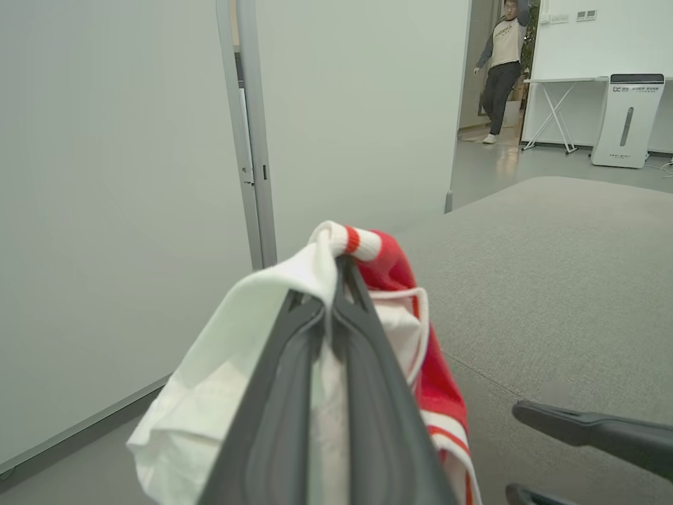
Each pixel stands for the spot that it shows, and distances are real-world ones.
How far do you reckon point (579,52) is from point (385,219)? 314.2 cm
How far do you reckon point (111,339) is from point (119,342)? 1.8 cm
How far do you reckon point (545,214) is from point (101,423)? 109.5 cm
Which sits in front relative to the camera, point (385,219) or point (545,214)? point (545,214)
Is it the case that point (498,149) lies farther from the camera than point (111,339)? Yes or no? yes
